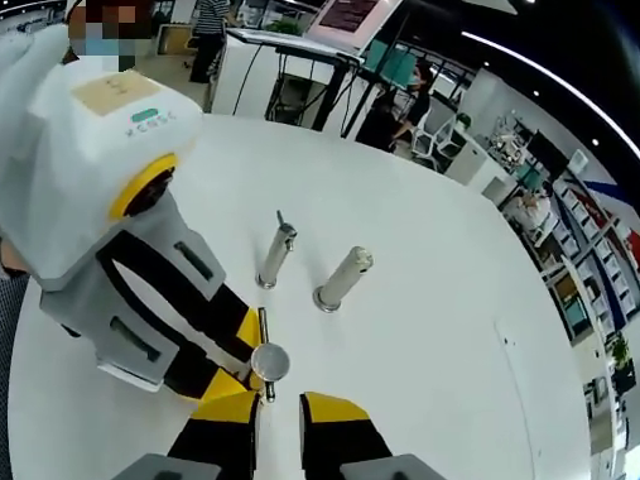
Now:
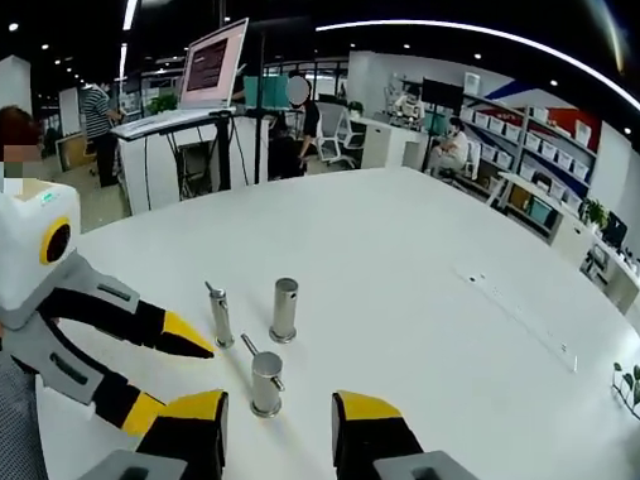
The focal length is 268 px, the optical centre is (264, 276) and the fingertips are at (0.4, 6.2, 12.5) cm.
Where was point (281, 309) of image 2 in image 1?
[342, 277]
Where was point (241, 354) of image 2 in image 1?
[274, 304]
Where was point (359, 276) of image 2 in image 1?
[418, 281]
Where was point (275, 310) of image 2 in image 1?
[335, 274]
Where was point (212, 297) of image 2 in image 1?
[281, 231]
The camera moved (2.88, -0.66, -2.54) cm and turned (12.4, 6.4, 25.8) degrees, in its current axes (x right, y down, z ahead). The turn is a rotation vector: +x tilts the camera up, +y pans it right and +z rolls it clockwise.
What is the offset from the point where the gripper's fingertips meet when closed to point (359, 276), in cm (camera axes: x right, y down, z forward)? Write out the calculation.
Match in image 1: (418, 281)
Lens distortion: too large to triangulate
Estimated depth ≈ 34.0 cm
Right of the camera ≈ 12.6 cm
Down from the camera ≈ -0.1 cm
From the fingertips = (right, down, depth) - fingertips = (12.6, -0.1, 34.0) - (0.4, 6.2, 12.5) = (12.2, -6.3, 21.5) cm
Between the fingers? no
